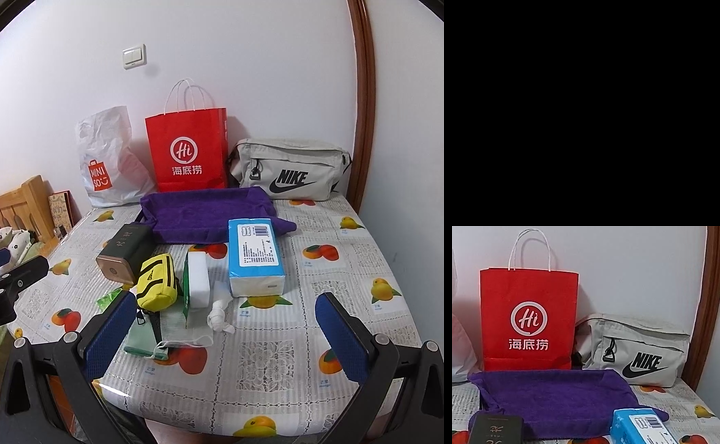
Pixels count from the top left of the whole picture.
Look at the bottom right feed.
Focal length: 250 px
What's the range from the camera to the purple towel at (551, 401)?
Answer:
0.537 meters.
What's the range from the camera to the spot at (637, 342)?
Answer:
0.681 meters.
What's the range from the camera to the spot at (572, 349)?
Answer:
0.654 meters.
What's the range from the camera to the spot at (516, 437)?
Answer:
0.323 meters.
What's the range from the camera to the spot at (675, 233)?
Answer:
0.778 meters.
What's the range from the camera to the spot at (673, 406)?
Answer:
0.632 meters.
